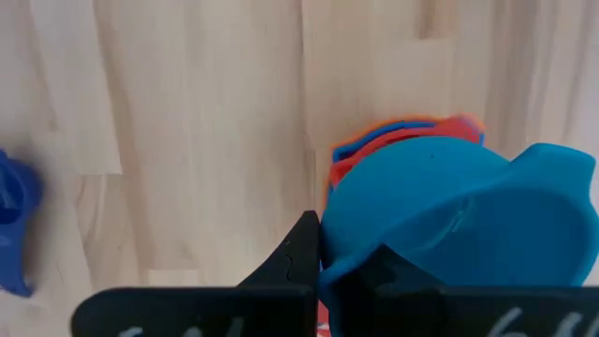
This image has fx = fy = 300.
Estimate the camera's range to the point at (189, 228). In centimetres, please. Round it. approximately 23 centimetres
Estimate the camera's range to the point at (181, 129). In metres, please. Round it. approximately 0.21 metres
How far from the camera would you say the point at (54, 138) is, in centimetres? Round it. approximately 22 centimetres
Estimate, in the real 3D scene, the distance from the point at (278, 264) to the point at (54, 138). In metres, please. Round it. approximately 0.24 metres
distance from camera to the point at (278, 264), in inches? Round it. approximately 3 inches
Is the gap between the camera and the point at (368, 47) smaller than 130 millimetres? no
